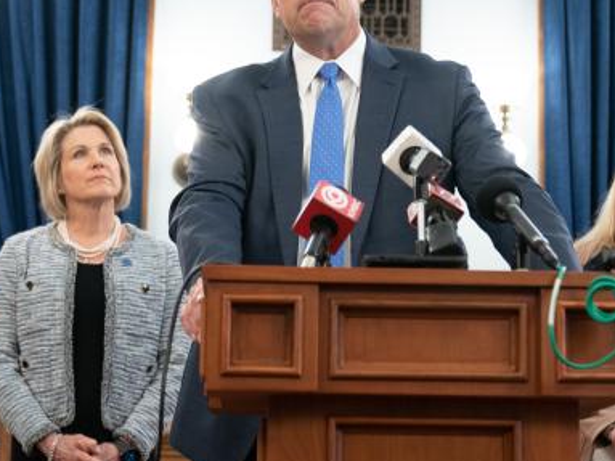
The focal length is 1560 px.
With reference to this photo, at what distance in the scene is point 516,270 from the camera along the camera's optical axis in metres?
2.13

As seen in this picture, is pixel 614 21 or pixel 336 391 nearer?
pixel 336 391

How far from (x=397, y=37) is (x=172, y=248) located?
1.85 metres

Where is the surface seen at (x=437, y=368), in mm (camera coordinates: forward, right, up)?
(2032, 169, -179)

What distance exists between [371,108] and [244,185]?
25 centimetres

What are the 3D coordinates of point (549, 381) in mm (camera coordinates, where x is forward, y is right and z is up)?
(2019, 313, -194)

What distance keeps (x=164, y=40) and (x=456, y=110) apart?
3.06 meters

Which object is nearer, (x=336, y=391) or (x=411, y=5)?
(x=336, y=391)

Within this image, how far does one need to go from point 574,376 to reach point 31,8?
12.9ft

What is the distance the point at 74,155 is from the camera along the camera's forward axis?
13.4 ft

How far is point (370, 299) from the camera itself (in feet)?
6.72

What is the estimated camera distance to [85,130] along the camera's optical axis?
13.5ft

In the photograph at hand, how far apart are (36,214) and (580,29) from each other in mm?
2057

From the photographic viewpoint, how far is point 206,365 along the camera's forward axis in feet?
6.58

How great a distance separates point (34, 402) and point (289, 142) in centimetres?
147

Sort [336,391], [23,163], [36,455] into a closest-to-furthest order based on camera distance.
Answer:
[336,391]
[36,455]
[23,163]

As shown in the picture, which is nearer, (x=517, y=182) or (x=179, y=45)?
(x=517, y=182)

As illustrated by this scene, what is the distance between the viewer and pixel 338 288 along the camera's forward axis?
2.04m

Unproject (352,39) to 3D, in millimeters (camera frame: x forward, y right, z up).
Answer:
(2741, 79, 337)

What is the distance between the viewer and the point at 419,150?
224 cm

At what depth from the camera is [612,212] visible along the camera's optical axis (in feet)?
12.6

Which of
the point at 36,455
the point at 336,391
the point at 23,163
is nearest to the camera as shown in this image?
the point at 336,391

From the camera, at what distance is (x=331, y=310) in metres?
2.04
